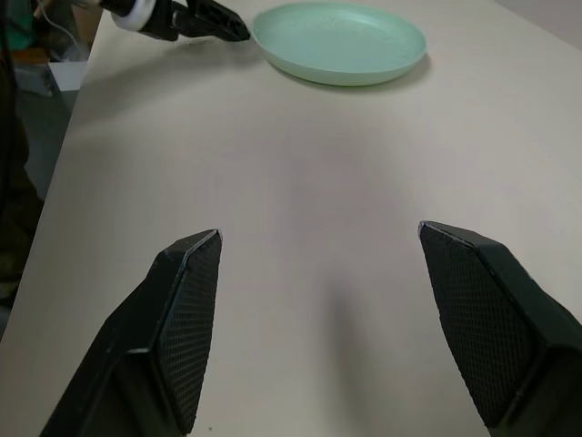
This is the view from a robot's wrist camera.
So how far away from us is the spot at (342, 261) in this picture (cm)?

21.1

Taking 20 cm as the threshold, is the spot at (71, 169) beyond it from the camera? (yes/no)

Yes.

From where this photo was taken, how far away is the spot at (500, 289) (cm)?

6.5

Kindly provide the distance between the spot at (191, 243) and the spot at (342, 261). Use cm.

14.0

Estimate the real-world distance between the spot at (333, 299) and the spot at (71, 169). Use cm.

22.7

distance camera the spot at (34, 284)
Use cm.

20.9

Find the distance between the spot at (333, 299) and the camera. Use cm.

19.6

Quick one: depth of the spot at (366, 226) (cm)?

23.1

